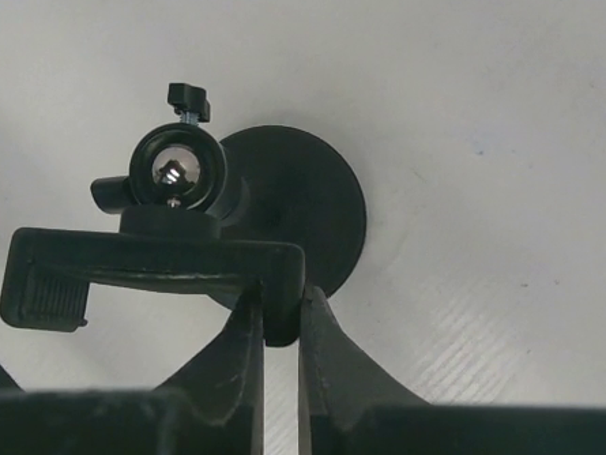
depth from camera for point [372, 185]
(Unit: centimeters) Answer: 31.0 centimeters
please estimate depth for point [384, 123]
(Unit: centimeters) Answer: 31.2 centimeters
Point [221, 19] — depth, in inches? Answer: 13.2 inches
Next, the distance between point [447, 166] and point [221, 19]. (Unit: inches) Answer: 6.6 inches
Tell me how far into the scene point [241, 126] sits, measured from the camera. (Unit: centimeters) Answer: 32.6 centimeters
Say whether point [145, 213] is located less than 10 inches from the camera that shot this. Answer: yep
